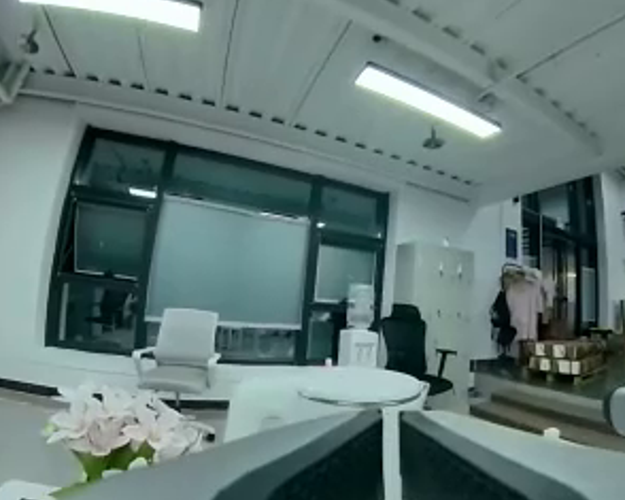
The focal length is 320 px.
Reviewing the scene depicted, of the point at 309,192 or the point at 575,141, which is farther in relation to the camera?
the point at 309,192

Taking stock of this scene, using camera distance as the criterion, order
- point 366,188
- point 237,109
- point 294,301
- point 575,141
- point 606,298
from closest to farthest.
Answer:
point 575,141 < point 237,109 < point 294,301 < point 366,188 < point 606,298

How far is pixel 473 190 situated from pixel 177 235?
12.240 feet

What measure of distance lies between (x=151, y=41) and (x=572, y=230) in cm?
712.5

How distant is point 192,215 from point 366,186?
2.068 metres

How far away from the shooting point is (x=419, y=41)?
1.641 meters

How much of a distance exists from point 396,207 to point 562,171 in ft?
6.548

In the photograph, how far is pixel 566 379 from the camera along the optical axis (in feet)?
9.164

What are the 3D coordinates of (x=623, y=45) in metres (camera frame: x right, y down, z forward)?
(1.930, -1.387, 1.250)

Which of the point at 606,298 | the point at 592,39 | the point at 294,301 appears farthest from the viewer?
the point at 606,298

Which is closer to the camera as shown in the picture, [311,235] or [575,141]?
[575,141]

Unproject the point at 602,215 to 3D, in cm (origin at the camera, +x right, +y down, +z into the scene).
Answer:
(613.7, -77.8, 508.8)

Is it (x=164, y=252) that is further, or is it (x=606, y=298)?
(x=606, y=298)

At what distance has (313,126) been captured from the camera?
3.280 m

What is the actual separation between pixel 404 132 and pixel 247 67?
163.9 centimetres

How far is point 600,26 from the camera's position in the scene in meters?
1.202

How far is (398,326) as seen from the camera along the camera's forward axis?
9.706ft

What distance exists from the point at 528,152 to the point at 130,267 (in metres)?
4.256

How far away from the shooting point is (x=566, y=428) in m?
1.910

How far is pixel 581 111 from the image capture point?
201.8cm

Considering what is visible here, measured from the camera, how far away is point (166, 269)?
3192mm

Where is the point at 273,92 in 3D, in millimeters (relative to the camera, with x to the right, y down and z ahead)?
(-390, -1403, 2765)

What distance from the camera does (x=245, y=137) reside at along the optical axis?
126.96 inches
